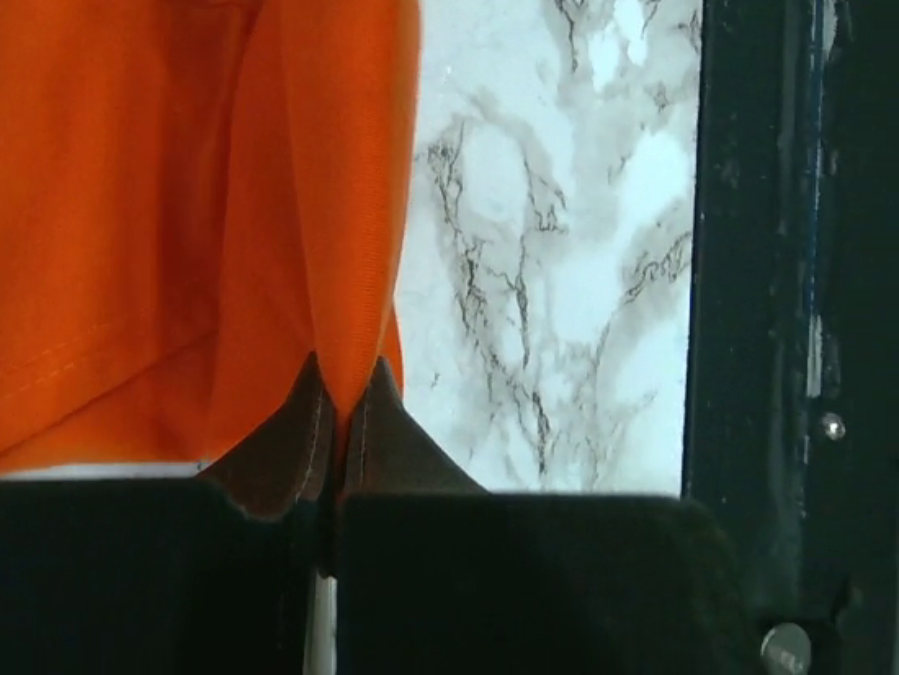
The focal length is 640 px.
the black rail at (785,218) horizontal side vs hand = right
the orange cloth at (66,136) offset left or right (m; use signs: + is right) = -0.082
